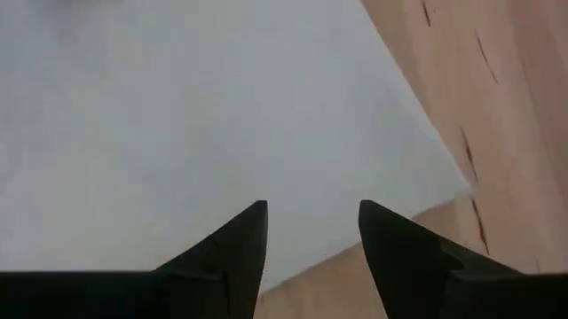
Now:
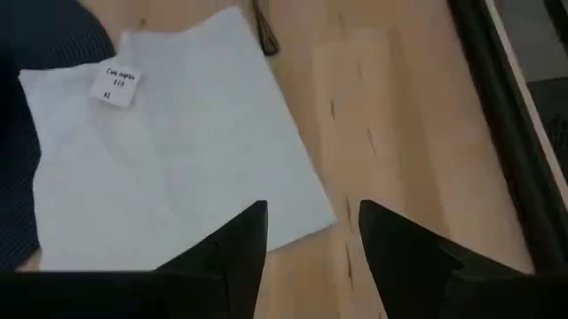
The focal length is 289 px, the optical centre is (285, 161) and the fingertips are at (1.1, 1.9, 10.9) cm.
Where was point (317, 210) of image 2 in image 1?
[433, 170]
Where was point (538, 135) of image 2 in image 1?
out of view
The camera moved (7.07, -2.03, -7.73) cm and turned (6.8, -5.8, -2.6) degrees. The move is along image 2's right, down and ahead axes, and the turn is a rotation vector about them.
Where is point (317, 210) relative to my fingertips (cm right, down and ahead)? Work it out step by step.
Same point in image 1: (433, 170)
Lens distortion: small
Corrected for the turn = (433, 170) rotated by (-6.8, 5.8, 2.6) degrees = (473, 214)
Shift in x = 473 − 317 = 156 px
Pixels from centre = 473 − 285 = 188 px
Depth = (focal length × move right − pixels from centre × move ahead) ÷ shift = (289 × 7.07 − 188 × (-7.73)) ÷ 156 = (2043.23 − (-1453.24)) ÷ 156 = 3496.47 ÷ 156 = 22.4 cm
Right of the camera = (x − centre x) × depth ÷ focal length = (317 − 285) × 22.4 ÷ 289 = 2.5 cm
Down from the camera = (y − centre y) × depth ÷ focal length = (210 − 161) × 22.4 ÷ 289 = 3.8 cm
From the fingertips = (right, down, depth) − fingertips = (2.5, 3.8, 22.4) − (1.1, 1.9, 10.9) = (1.4, 1.9, 11.5) cm
Between the fingers? no
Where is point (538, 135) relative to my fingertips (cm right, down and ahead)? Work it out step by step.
Same point in image 1: out of view, so can't triangulate
Estimated depth ≈ 22.2 cm
Right of the camera ≈ 19.6 cm
Down from the camera ≈ -2.1 cm
From the fingertips = (right, down, depth) − fingertips = (19.6, -2.1, 22.2) − (1.1, 1.9, 10.9) = (18.5, -4.0, 11.3) cm
Between the fingers? no
